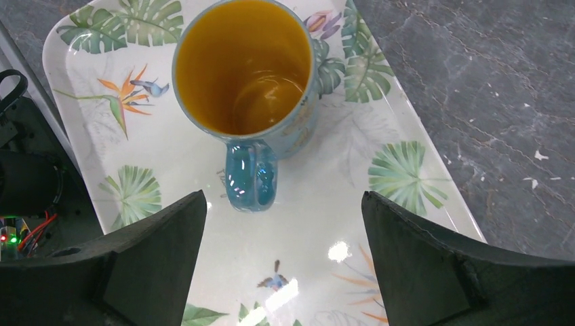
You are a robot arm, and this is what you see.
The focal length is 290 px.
the surface at [312, 91] range from camera: 16.5 cm.
sensor-to-surface at [66, 83] distance: 31.3 cm.
est. distance the surface at [513, 169] to the surface at [160, 148]: 32.9 cm.
3D dist the surface at [124, 136] to the surface at [380, 155]: 25.5 cm.
distance from camera to the surface at [160, 148]: 29.2 cm.
depth at the surface at [513, 169]: 25.7 cm.
the surface at [66, 83] ↔ the surface at [312, 91] distance: 29.5 cm.
distance from camera to the surface at [380, 155]: 26.6 cm.
